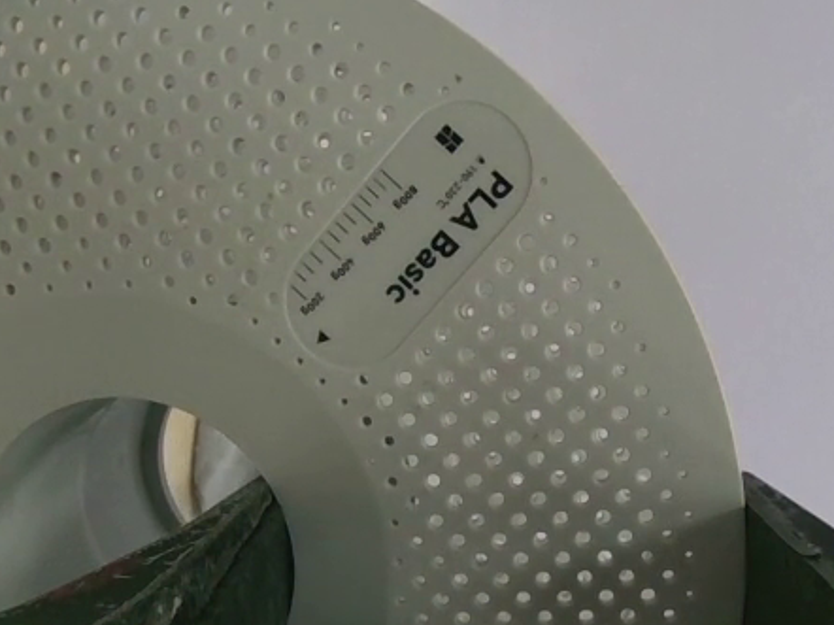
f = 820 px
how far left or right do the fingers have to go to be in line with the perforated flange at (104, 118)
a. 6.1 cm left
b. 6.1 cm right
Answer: a.
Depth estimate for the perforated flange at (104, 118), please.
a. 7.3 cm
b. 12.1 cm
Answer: b.
